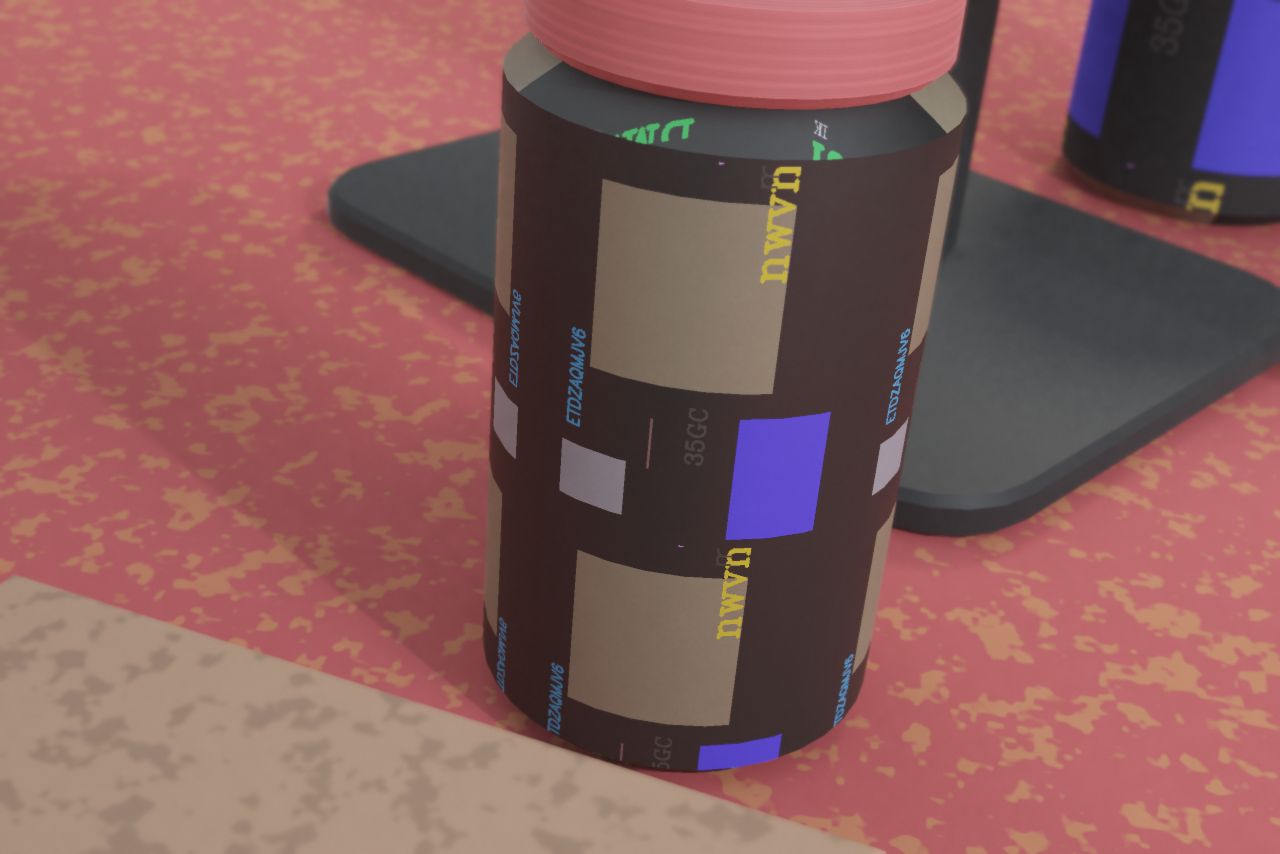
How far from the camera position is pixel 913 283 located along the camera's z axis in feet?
0.746

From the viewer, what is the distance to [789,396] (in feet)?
0.731

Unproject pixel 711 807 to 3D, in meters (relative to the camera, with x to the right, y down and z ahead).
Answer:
(0.006, 0.031, 0.135)

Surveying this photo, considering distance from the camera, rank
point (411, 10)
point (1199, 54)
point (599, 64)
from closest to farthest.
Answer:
point (599, 64)
point (1199, 54)
point (411, 10)

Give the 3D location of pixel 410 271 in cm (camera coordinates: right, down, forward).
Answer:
(-5.8, -3.9, 41.5)

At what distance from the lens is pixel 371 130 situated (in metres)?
0.506

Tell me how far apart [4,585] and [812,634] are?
0.129 metres

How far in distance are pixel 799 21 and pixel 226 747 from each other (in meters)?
0.112

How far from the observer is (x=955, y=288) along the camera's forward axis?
16.18 inches

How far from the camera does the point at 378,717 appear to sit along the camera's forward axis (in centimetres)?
14.1

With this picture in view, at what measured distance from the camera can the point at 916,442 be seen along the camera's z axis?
0.341m

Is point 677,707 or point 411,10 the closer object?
point 677,707

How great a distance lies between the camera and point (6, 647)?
14.6 centimetres

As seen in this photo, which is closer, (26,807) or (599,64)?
(26,807)

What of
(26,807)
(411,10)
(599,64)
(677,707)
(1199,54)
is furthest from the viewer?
(411,10)

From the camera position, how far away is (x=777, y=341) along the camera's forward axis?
0.218 metres

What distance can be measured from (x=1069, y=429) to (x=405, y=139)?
9.43 inches

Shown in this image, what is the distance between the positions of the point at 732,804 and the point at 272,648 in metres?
0.163

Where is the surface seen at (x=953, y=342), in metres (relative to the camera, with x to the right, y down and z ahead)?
(0.073, -0.020, 0.384)

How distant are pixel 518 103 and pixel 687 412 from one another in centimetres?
4.7

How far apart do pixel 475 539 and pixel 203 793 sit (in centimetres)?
18.4

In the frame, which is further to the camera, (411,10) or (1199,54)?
(411,10)

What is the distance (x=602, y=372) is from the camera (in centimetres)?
22.4
